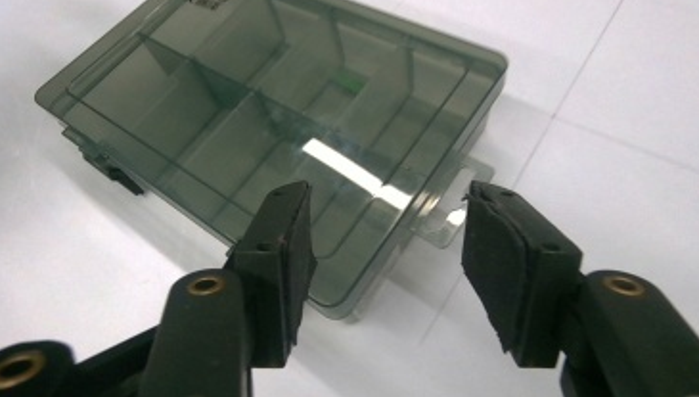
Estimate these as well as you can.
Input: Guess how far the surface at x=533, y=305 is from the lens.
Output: About 3.0 in from the camera.
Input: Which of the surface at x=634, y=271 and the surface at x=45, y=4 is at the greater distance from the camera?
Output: The surface at x=45, y=4 is deeper.
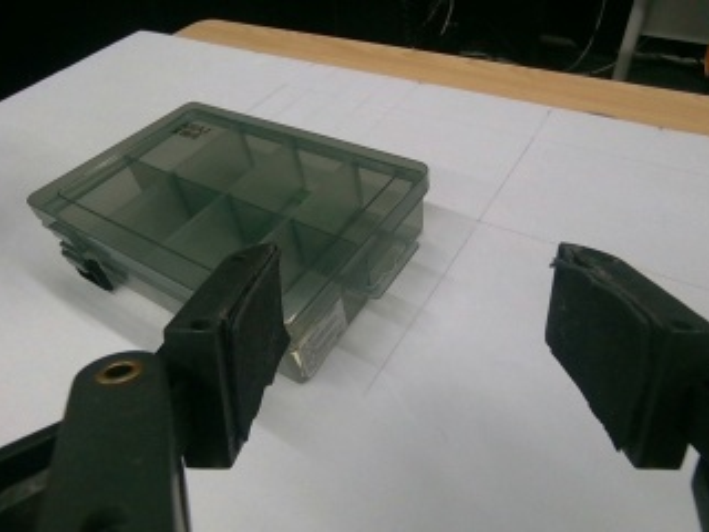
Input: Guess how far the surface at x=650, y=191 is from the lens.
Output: About 11.9 in from the camera.
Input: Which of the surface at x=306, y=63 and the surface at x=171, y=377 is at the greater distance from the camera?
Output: The surface at x=306, y=63 is deeper.
